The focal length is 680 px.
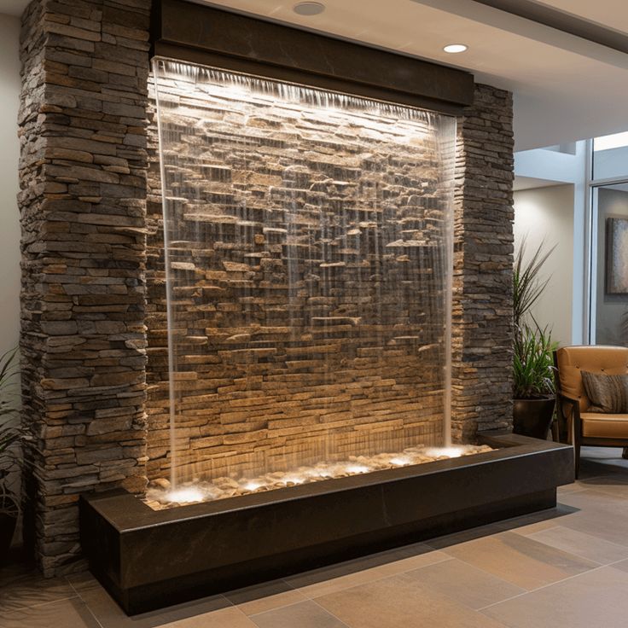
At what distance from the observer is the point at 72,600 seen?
9.42 feet

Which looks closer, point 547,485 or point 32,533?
point 32,533

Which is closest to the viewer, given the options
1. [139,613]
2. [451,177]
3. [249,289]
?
[139,613]

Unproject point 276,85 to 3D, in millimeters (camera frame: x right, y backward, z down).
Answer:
(-213, -3818, -1280)

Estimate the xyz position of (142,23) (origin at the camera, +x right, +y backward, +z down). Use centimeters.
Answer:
(-82, -325, -139)

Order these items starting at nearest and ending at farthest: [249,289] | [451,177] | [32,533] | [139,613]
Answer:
[139,613] < [32,533] < [249,289] < [451,177]

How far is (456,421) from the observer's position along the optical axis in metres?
4.55

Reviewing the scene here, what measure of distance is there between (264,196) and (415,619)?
91.3 inches

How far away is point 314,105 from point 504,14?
1148 millimetres

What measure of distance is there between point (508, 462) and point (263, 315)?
1633 millimetres

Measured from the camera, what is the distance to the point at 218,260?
146 inches

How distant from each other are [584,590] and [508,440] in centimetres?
140

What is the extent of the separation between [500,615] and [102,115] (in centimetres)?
278

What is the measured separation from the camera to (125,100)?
10.5 feet

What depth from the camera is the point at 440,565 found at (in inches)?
130

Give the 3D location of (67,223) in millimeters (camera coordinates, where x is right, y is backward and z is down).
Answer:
(-1105, -3057, -408)

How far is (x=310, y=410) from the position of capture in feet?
13.6

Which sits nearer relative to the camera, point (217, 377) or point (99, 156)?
point (99, 156)

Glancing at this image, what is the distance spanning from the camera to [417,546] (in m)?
3.54

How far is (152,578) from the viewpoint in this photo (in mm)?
2717

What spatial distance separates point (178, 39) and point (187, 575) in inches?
96.3

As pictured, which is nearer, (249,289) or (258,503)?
(258,503)

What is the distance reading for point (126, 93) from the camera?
126 inches
